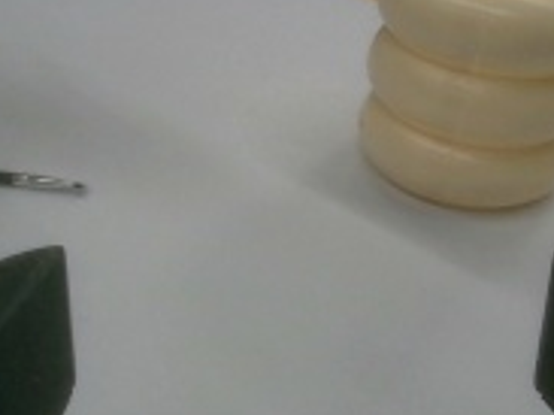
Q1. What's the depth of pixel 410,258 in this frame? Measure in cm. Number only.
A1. 28.0

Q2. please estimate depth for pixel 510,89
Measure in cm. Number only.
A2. 26.8

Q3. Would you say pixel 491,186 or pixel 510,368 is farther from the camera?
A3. pixel 491,186

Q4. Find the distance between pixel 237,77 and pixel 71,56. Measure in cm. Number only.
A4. 10.8

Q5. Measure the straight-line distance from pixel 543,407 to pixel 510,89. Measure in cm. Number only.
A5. 12.3

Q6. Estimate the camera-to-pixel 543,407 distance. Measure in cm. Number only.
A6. 22.3

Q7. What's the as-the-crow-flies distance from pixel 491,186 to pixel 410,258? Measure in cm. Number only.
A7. 5.1

